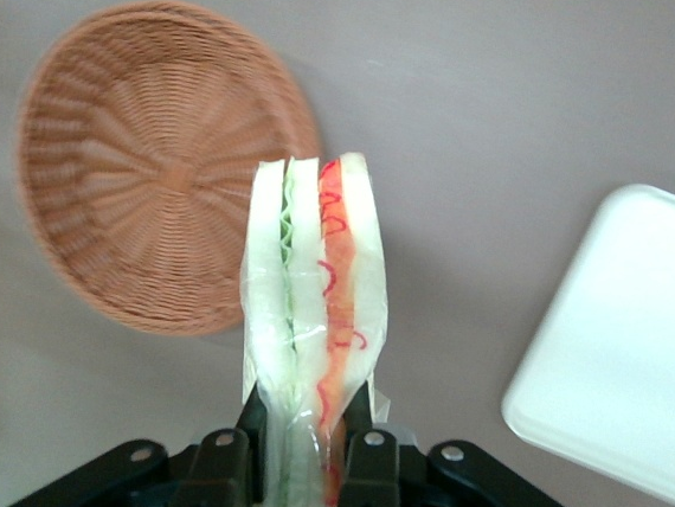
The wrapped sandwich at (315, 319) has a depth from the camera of 0.162 m.
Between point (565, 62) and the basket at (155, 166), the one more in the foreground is point (565, 62).
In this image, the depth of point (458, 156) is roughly 0.423 m.
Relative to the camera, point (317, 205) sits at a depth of 0.192 m.
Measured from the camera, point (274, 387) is 0.149 m away.
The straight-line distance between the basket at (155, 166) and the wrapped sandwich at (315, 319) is 0.359 m.
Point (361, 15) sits 0.412 m from the camera.
